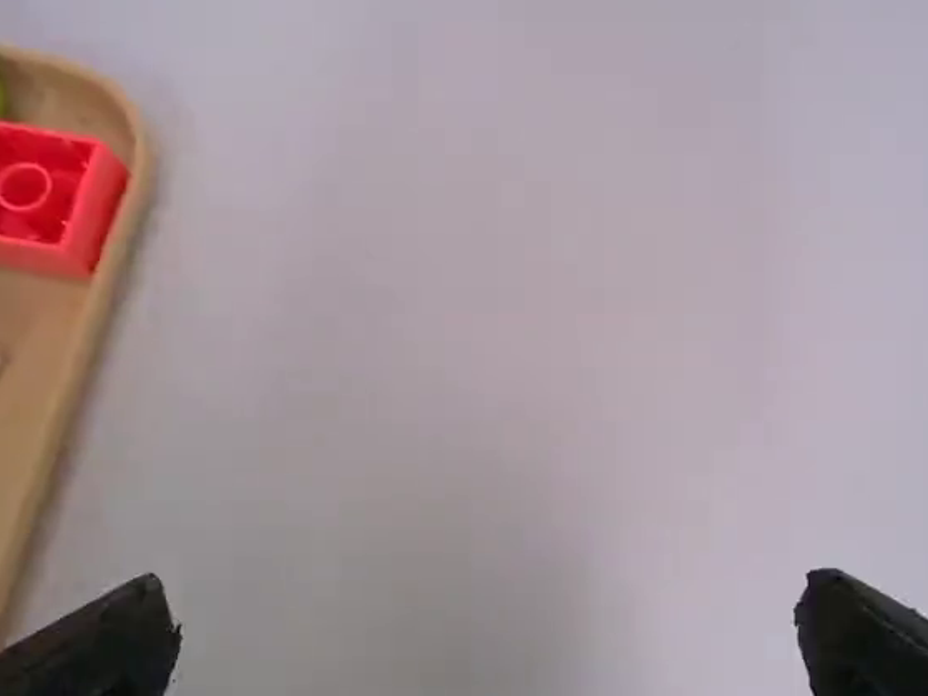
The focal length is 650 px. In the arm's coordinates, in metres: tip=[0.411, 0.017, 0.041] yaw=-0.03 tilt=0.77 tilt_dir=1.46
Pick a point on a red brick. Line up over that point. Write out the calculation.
Red brick: pixel (25, 191)
Spot straight below the gripper: (467, 598)
Gap right in the image ≈ -0.113 m
Gap up in the image ≈ 0.098 m
Image right, in the arm's axes = (cos(yaw), sin(yaw)) = (cos(-0.03), sin(-0.03)) = (1.000, -0.030)
Image up, in the arm's axes = (-sin(yaw), cos(yaw)) = (0.030, 1.000)
Move = gap right · image right + gap up · image up = -0.113 · (1.000, -0.030) + 0.098 · (0.030, 1.000) = (-0.110, 0.101) m
Target = tip + move = (0.411, 0.017) + (-0.110, 0.101) = (0.301, 0.118) m
Length of the move = √((-0.110)² + 0.101²) = 0.149 m
Already lined up (within 0.02 m)? 0.149 ≥ 0.02, so no
